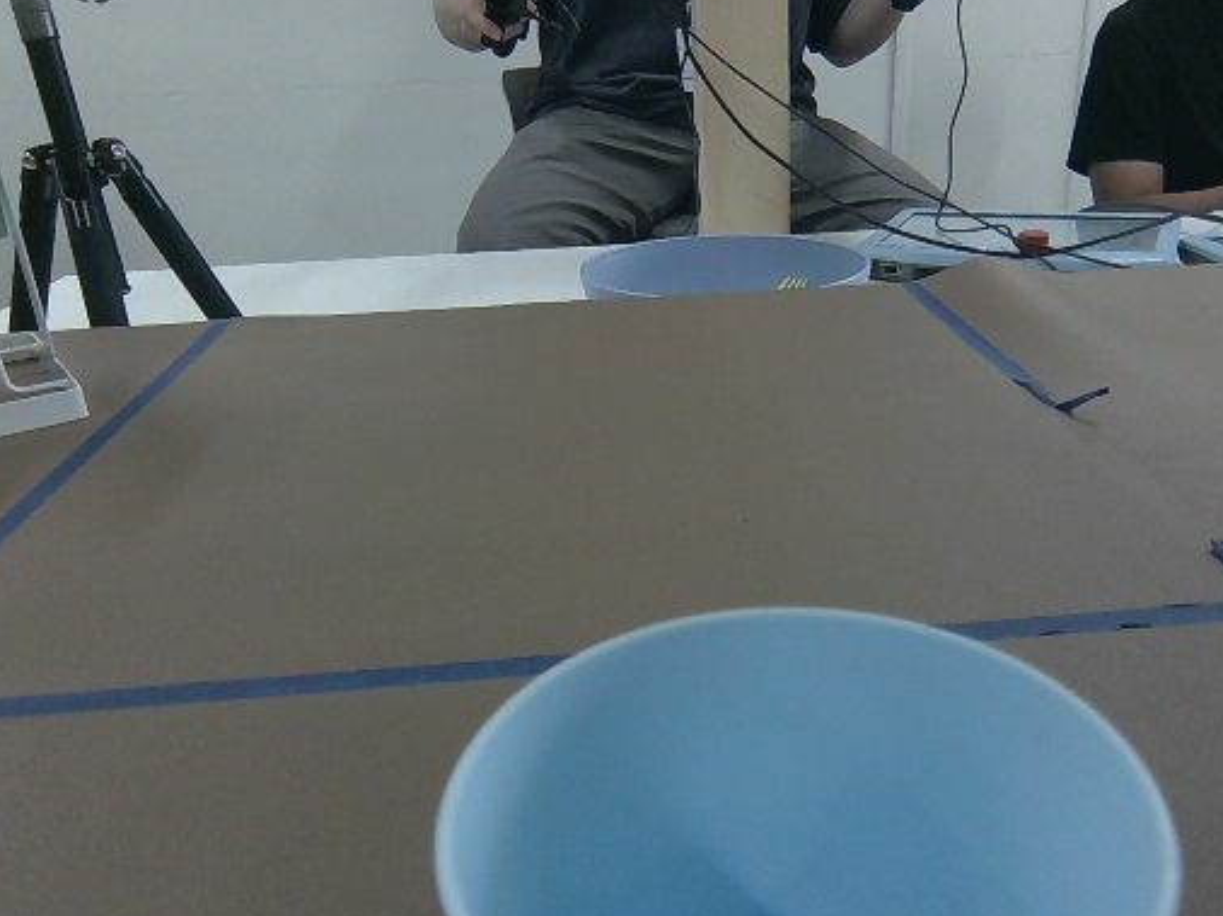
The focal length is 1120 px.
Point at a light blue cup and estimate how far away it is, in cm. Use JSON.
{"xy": [774, 866], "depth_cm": 16.1}
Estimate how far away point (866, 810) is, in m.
0.16
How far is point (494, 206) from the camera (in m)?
1.35
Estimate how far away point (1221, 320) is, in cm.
58.0
